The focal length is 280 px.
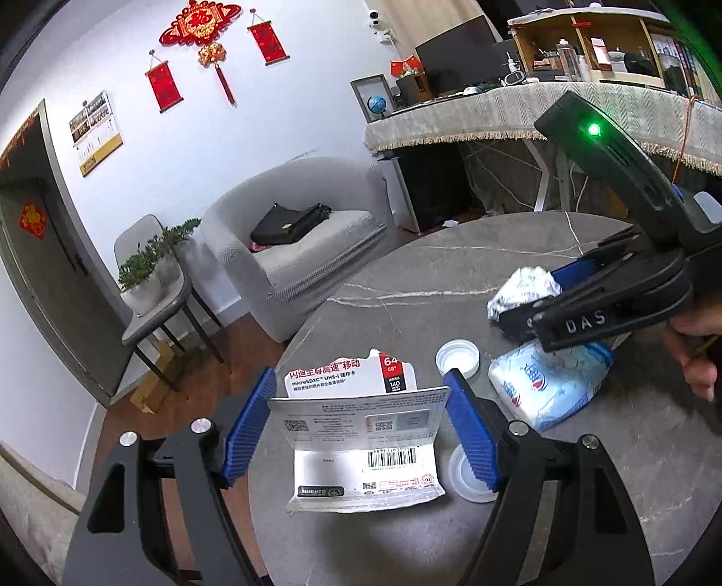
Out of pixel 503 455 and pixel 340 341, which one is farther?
pixel 340 341

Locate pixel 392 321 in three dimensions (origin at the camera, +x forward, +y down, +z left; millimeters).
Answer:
(254, 21, -30)

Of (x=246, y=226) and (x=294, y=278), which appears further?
(x=246, y=226)

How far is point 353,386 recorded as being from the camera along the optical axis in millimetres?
148

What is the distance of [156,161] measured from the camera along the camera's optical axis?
1042 millimetres

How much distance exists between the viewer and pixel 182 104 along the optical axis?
0.97 meters

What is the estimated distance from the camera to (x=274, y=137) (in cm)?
127.9

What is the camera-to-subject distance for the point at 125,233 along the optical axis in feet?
3.51

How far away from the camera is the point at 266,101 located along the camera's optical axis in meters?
1.17

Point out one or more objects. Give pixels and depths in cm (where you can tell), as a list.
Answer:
- clear plastic lid (465,473)
- torn white memory-card package (366,446): 12.1 cm
- grey marble table (406,293): 28.0 cm
- wrapper (519,293): 17.1 cm

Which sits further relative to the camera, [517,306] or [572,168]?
[572,168]

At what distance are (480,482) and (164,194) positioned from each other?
5.385 feet

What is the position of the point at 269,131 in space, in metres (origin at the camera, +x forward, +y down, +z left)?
(1.252, -0.910, 0.491)

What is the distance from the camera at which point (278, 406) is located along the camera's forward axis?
4.09 inches

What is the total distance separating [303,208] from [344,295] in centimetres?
108.4

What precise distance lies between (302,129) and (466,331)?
1.53m

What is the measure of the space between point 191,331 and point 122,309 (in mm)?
1513

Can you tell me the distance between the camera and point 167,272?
116.6 cm
